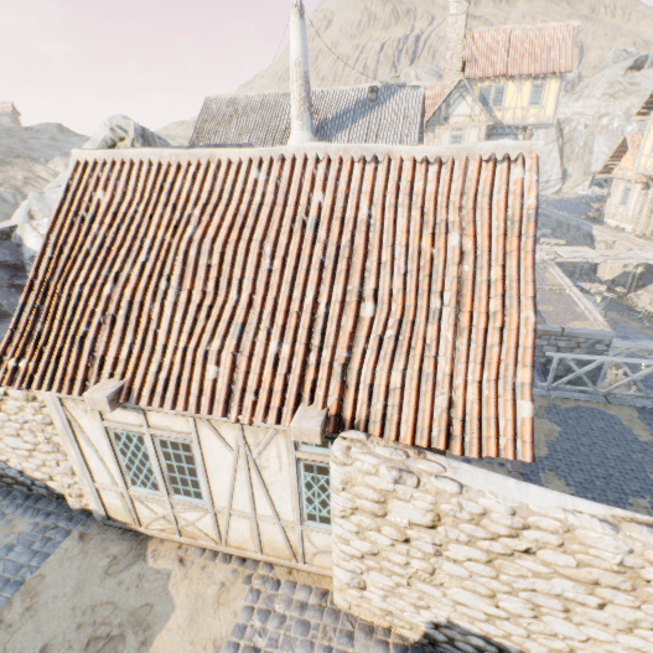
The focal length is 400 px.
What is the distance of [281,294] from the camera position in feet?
18.6

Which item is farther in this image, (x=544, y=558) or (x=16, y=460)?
(x=16, y=460)

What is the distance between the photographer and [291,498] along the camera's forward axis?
5573 millimetres

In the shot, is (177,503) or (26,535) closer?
(177,503)

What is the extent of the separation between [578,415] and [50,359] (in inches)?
440

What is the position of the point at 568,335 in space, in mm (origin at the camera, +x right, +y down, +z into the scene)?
(8747, 351, 14258)

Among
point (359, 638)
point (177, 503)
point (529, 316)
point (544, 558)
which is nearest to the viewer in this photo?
point (544, 558)

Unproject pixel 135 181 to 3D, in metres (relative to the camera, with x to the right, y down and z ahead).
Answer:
(-3.25, -2.44, 6.99)

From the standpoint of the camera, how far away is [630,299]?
25.2 meters

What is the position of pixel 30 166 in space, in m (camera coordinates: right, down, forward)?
(-43.56, -23.28, 60.74)

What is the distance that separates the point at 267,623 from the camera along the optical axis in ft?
17.8

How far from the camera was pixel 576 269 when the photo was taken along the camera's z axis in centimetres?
2989

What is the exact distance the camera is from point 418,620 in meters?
4.98

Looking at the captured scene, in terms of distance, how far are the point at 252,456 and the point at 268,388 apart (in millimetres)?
1063

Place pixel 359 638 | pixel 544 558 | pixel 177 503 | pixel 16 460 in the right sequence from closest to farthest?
1. pixel 544 558
2. pixel 359 638
3. pixel 177 503
4. pixel 16 460

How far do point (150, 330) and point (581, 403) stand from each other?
10.3m

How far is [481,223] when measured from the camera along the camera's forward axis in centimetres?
547

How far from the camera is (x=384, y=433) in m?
4.68

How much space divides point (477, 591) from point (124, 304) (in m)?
6.19

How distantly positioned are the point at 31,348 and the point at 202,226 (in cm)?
323

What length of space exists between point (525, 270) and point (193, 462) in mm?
5314

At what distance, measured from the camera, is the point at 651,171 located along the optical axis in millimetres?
24586

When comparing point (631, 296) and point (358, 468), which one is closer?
point (358, 468)
